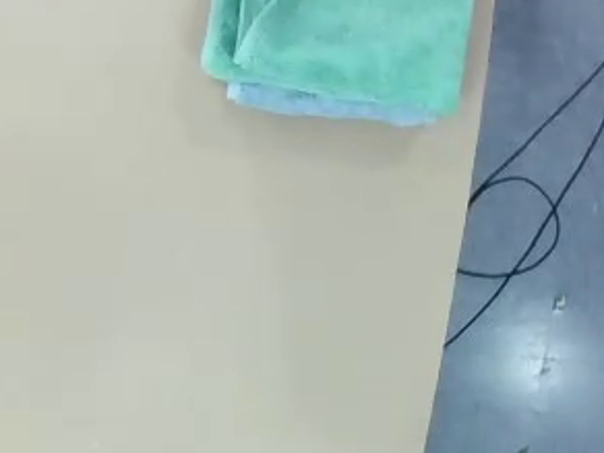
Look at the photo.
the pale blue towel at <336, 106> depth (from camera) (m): 0.54
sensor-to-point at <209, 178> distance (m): 0.58
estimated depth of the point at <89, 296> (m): 0.59
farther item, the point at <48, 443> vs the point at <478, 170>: point at <478, 170>
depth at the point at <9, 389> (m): 0.60
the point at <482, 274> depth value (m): 1.46
